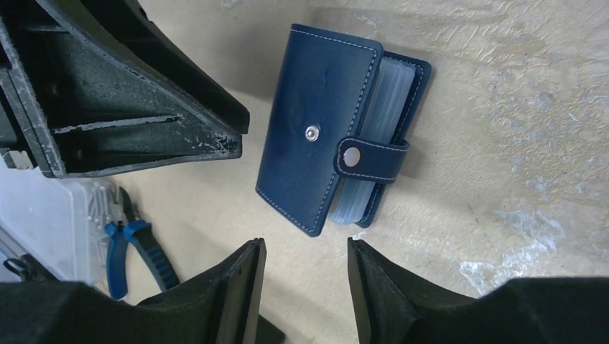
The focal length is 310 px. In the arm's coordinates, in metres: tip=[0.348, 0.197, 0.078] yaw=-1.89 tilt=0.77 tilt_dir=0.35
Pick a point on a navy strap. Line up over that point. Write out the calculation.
Navy strap: pixel (377, 168)
Where the gripper would land: (345, 224)
Error right in the image ≈ 0.023 m
Error up in the image ≈ 0.037 m
Image right, in the arm's axes = (cos(yaw), sin(yaw)) = (cos(-1.89), sin(-1.89)) = (-0.314, -0.949)
Image up, in the arm's axes = (-sin(yaw), cos(yaw)) = (0.949, -0.314)
Move = error right · image right + error up · image up = 0.023 · (-0.314, -0.949) + 0.037 · (0.949, -0.314) = (0.028, -0.033) m
New position = tip + move = (0.348, 0.197) + (0.028, -0.033) = (0.376, 0.164) m
Distance to move = √(0.028² + (-0.033)²) = 0.043 m
Lined up to begin with (within 0.02 m)? 0.043 ≥ 0.02, so no
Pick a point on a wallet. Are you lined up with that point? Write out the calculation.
Wallet: pixel (352, 86)
Where the gripper would land: (345, 224)
Error right in the image ≈ 0.013 m
Error up in the image ≈ 0.077 m
Image right, in the arm's axes = (cos(yaw), sin(yaw)) = (cos(-1.89), sin(-1.89)) = (-0.314, -0.949)
Image up, in the arm's axes = (-sin(yaw), cos(yaw)) = (0.949, -0.314)
Move = error right · image right + error up · image up = 0.013 · (-0.314, -0.949) + 0.077 · (0.949, -0.314) = (0.069, -0.037) m
New position = tip + move = (0.348, 0.197) + (0.069, -0.037) = (0.417, 0.160) m
Distance to move = √(0.069² + (-0.037)²) = 0.078 m
Lined up (within 0.02 m)? 0.078 ≥ 0.02, so no
